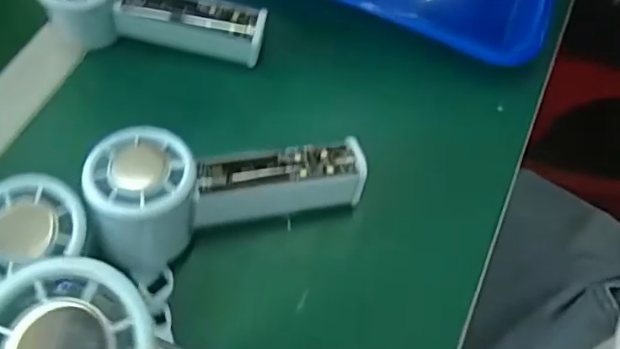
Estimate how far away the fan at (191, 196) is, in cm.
30.8
